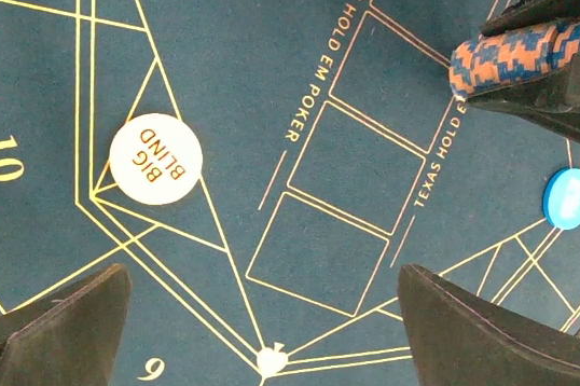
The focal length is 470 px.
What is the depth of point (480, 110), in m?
0.336
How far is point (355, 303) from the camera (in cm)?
32.4
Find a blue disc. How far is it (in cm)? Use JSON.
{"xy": [567, 195], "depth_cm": 37.3}
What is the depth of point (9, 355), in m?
0.080
